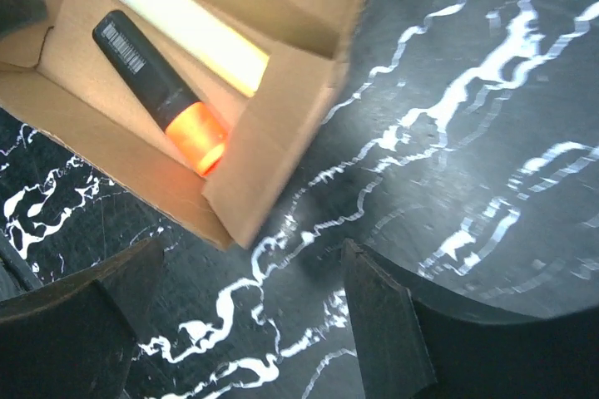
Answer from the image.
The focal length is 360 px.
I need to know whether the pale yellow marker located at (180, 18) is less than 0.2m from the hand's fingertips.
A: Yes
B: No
A
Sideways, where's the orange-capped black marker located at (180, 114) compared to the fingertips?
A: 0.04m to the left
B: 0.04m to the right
A
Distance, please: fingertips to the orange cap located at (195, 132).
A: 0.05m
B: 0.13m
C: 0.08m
C
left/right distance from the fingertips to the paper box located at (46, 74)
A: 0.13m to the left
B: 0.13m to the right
A
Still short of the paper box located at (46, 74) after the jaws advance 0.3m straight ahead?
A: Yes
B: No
B
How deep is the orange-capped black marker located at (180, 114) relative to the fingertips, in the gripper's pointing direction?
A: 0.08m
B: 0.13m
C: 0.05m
A
